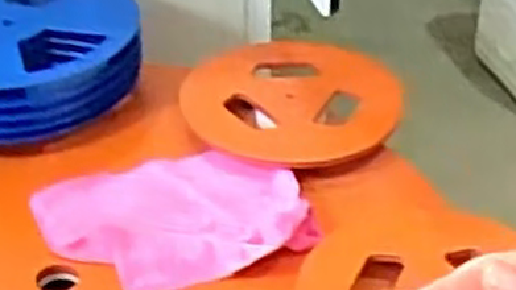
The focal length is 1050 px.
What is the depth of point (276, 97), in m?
1.33
